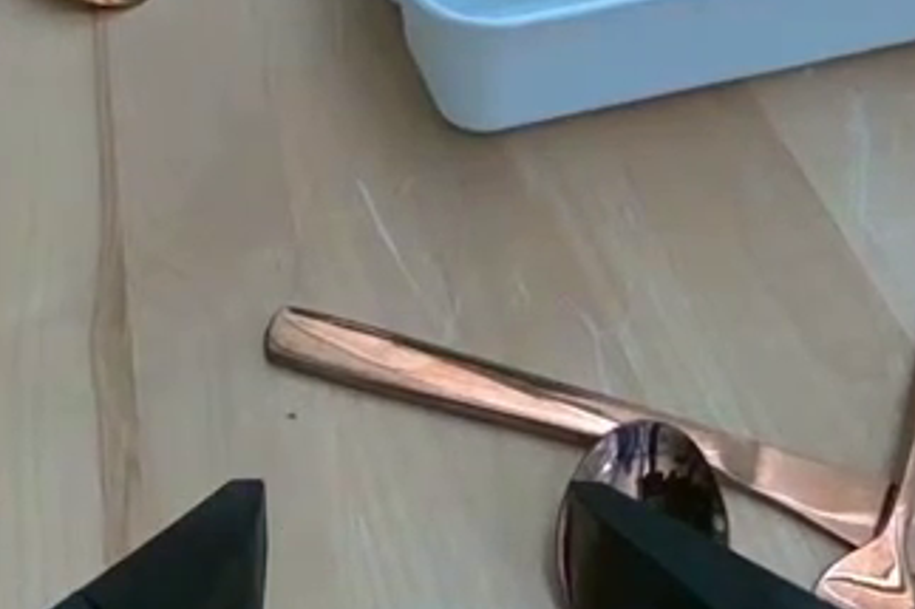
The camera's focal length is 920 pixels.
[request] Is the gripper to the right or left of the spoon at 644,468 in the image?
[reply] left
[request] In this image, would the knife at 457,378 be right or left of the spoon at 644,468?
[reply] left
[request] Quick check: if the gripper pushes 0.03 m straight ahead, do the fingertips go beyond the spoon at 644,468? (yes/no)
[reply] no
